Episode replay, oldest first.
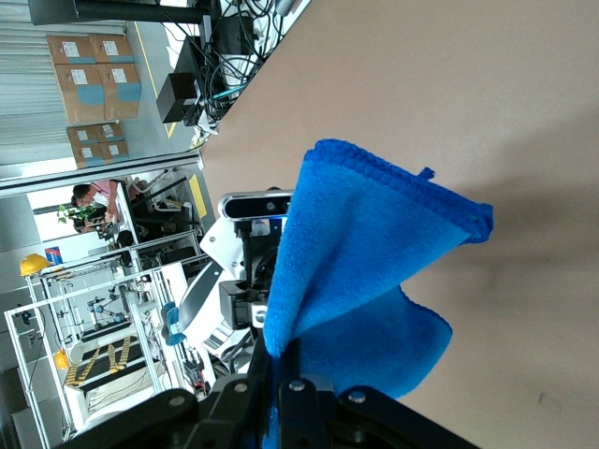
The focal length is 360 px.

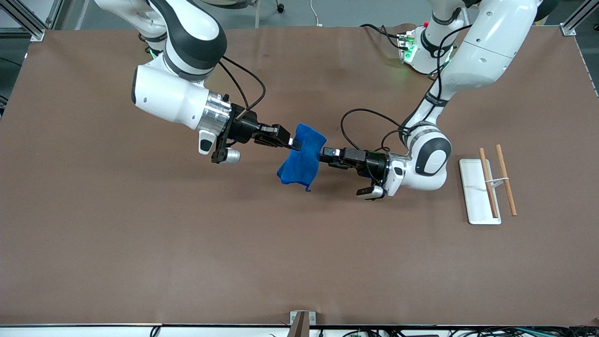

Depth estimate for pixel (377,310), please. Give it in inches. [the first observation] 7.7 inches
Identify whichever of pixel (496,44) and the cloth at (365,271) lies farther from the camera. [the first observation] Pixel (496,44)
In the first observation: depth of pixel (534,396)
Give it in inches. 17.7 inches
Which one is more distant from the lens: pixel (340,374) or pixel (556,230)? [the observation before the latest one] Pixel (556,230)
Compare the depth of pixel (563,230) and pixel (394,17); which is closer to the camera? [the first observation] Pixel (563,230)
